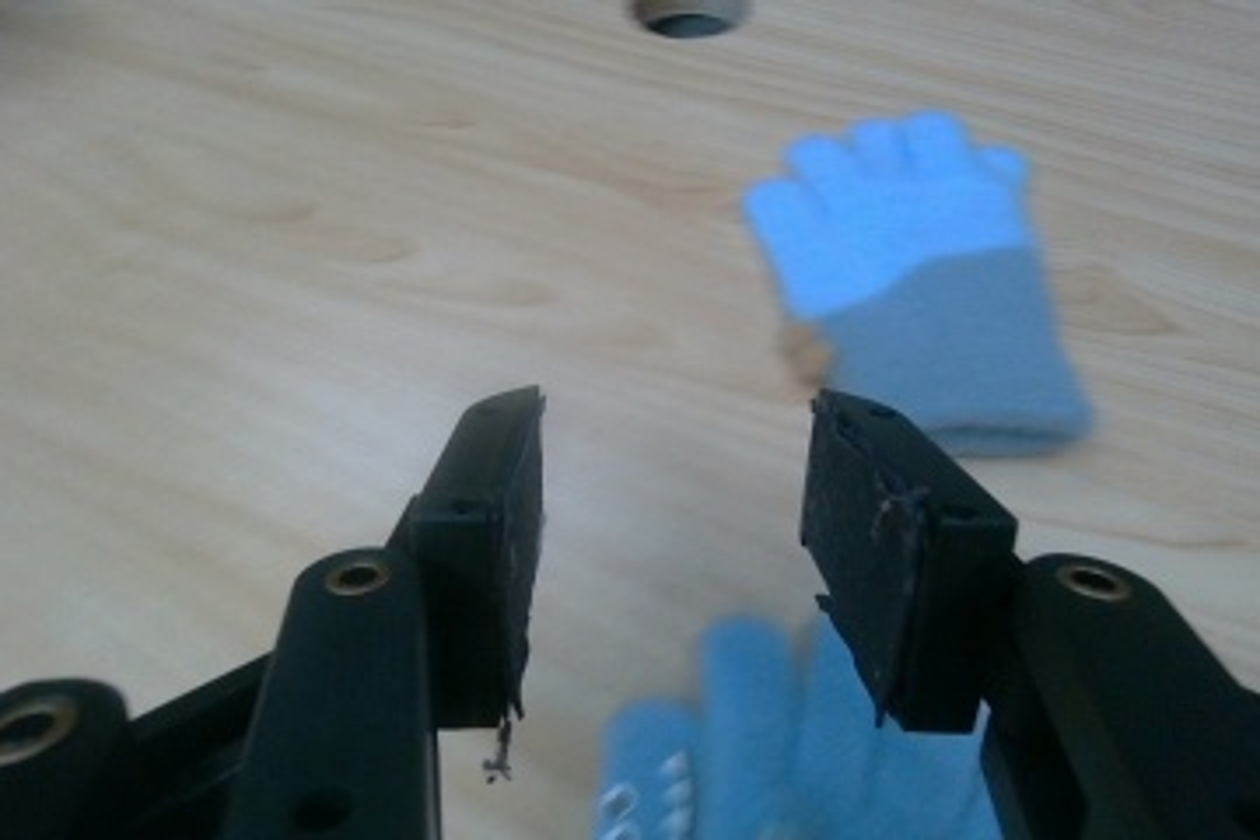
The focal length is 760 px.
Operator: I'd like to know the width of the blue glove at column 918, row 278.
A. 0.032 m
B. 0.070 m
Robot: B
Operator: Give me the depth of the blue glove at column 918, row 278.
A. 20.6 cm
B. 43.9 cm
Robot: A
